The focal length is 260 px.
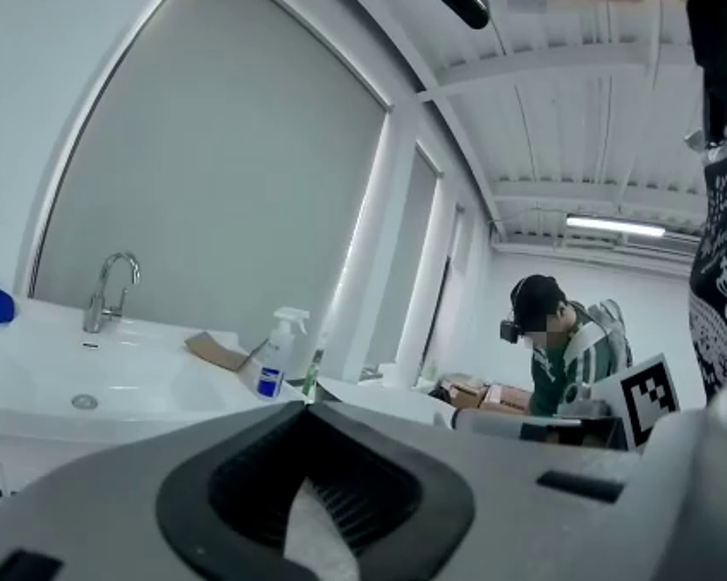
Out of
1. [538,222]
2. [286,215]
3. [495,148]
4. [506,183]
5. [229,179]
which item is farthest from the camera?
[538,222]

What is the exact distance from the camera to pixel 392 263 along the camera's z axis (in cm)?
225.6

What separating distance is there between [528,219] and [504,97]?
7.943ft

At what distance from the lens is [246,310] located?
1200 mm

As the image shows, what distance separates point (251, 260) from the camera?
1170 millimetres

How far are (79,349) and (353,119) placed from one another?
1878mm

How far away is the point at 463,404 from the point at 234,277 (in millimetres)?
2806

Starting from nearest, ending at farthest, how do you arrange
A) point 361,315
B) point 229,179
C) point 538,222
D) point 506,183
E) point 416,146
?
point 229,179
point 361,315
point 416,146
point 506,183
point 538,222

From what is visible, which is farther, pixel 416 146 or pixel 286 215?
pixel 416 146

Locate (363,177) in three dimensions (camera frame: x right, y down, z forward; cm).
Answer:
(1.9, -79.3, 175.4)

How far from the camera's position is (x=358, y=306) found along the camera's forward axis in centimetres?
169.3

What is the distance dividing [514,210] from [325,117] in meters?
3.34

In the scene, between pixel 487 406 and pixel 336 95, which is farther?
pixel 487 406

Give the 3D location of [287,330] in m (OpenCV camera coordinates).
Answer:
(-0.189, 0.105, 0.634)

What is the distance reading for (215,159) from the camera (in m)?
0.91

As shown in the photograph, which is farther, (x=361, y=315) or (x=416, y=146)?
(x=416, y=146)

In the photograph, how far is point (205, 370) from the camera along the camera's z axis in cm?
64.5

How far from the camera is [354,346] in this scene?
1697 mm

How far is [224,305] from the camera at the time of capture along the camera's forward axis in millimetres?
1093

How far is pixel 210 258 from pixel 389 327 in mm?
1750

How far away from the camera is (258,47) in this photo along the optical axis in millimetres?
921

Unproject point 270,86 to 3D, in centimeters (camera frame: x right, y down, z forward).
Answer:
(-42.3, -103.8, 103.6)

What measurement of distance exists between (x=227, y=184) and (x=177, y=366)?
0.80 meters
